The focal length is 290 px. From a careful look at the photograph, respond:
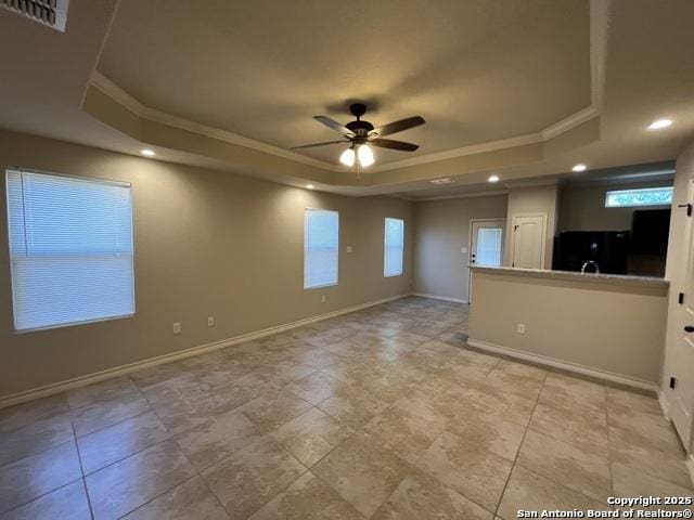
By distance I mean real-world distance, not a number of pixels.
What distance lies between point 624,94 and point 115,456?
13.2ft

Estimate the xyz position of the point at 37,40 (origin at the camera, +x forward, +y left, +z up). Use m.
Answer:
(1.29, 1.38, 0.98)

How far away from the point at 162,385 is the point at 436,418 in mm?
2693

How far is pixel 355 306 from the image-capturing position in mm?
6102

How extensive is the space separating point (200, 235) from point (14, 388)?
2.15 m

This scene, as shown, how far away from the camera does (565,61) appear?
1.90 m

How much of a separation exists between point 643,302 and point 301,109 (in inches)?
156

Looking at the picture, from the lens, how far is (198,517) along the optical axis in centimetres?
155

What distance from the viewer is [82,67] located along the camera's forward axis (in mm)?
1536

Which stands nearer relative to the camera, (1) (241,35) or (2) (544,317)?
(1) (241,35)

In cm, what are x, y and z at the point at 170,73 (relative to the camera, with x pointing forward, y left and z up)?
(214, 131, 139)

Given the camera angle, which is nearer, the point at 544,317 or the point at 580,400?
the point at 580,400

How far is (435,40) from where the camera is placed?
1729 mm

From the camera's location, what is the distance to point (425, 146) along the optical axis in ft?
12.3

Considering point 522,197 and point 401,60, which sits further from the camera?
point 522,197

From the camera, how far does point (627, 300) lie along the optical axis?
3041mm

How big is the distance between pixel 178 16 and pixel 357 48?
1.02 metres

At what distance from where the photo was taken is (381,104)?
2.54 m

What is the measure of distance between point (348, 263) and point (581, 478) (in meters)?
4.49

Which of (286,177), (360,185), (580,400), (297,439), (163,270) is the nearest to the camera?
(297,439)

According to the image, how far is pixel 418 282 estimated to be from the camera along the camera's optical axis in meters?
7.73

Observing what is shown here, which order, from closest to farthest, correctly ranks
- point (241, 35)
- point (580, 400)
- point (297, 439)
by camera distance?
point (241, 35) → point (297, 439) → point (580, 400)

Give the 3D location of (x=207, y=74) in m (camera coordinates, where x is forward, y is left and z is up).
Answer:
(2.14, 1.04, 1.38)
